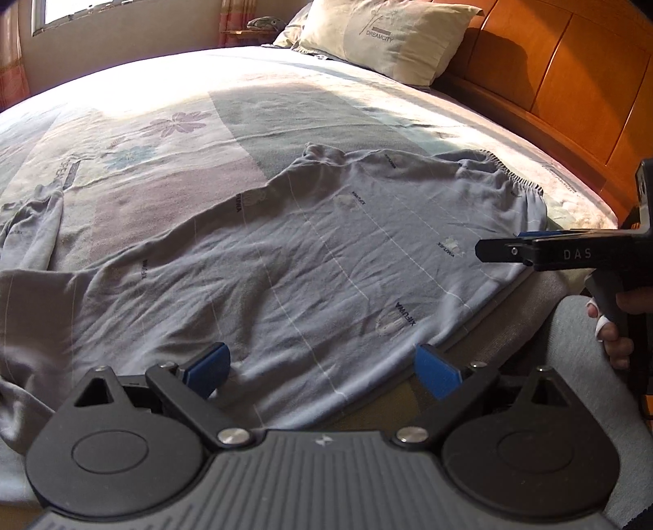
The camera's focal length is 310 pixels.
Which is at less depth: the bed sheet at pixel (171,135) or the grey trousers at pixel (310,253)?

grey trousers

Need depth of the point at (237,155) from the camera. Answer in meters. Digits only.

0.309

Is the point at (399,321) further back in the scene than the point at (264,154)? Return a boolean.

false

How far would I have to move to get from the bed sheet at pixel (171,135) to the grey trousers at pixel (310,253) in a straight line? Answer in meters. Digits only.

0.288

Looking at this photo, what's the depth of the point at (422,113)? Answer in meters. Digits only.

0.551

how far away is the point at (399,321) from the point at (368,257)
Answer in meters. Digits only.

0.055

